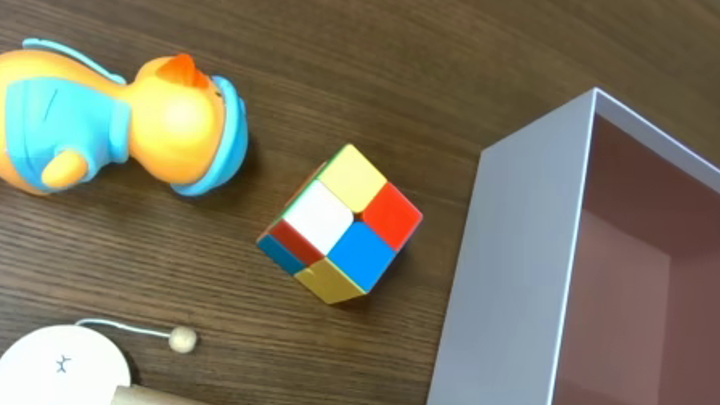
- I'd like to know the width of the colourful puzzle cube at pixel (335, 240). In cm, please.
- Around 5.1 centimetres
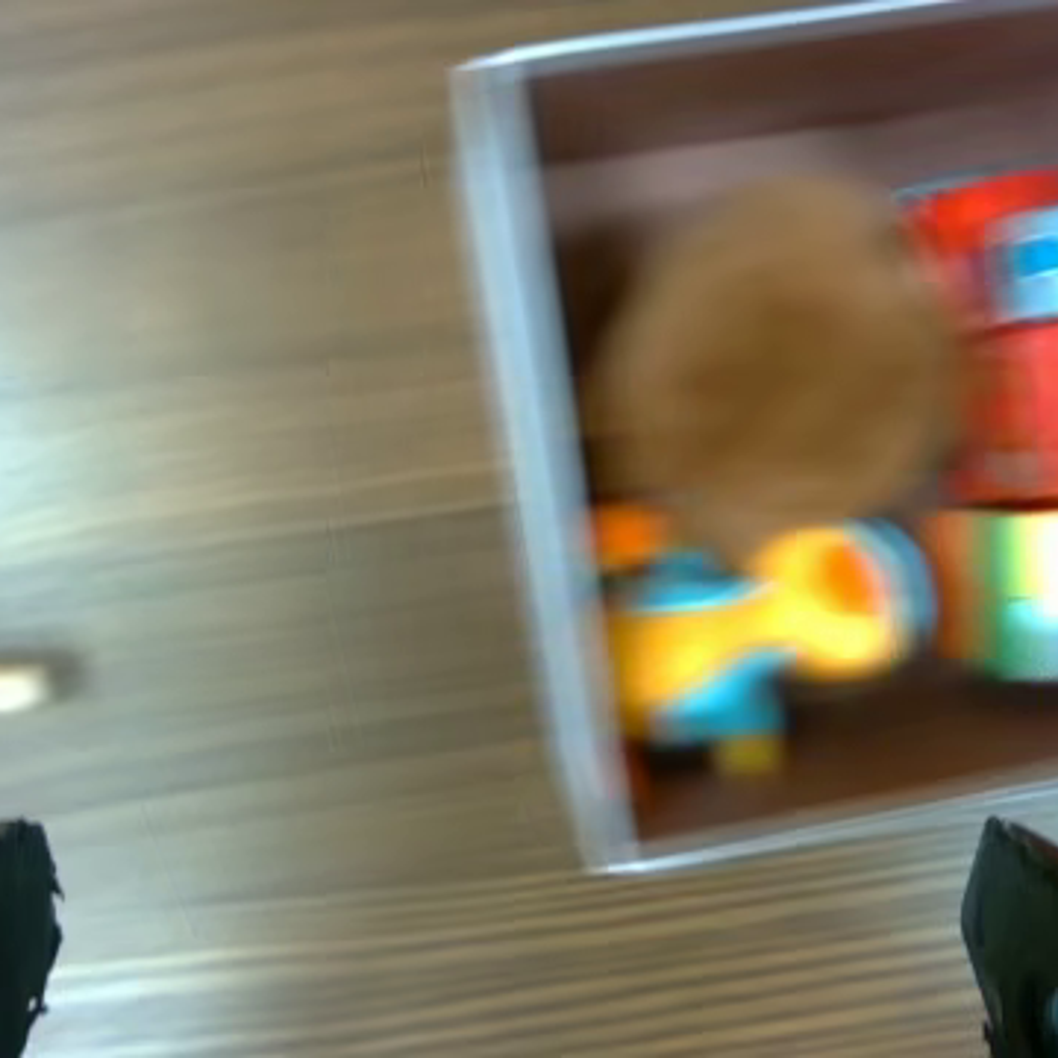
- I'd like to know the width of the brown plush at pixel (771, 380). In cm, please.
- Around 9.8 centimetres
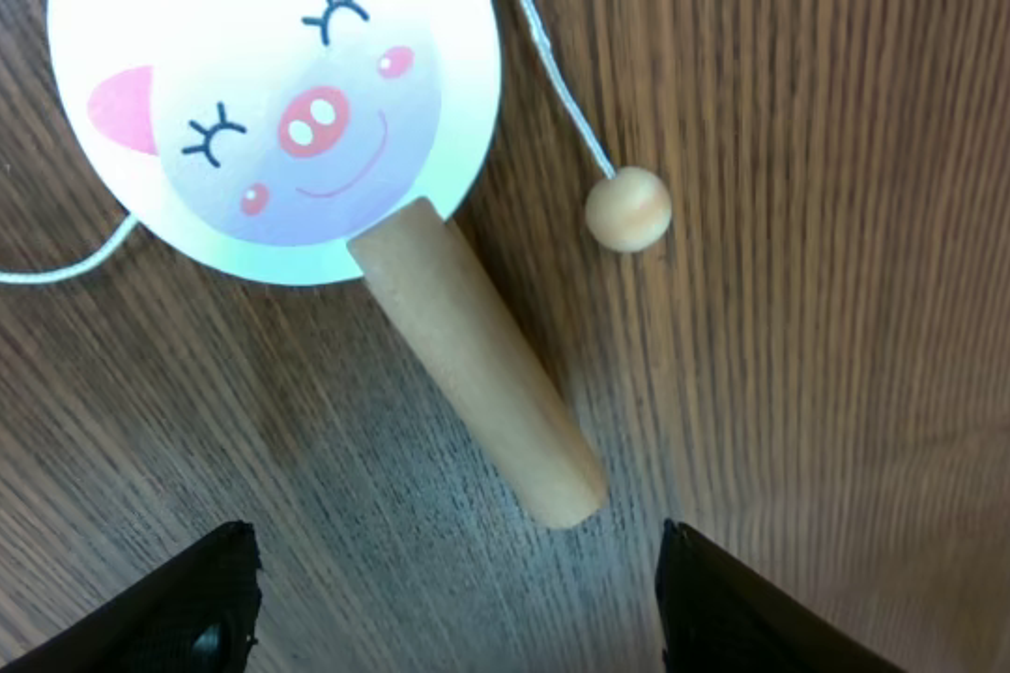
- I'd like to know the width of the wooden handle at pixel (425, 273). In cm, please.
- Around 1.4 centimetres
